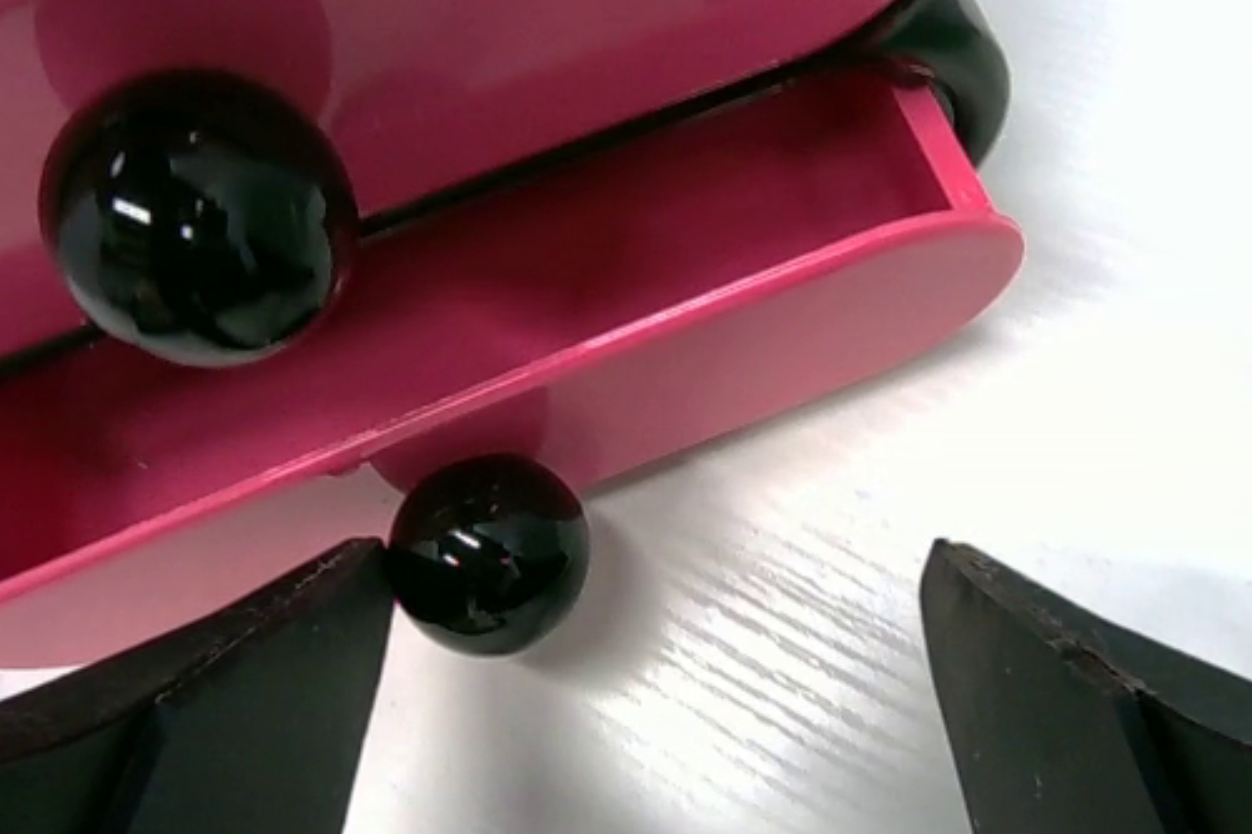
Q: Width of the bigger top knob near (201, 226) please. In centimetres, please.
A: 3.1 cm.
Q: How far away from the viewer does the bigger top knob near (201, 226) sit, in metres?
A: 0.098 m.
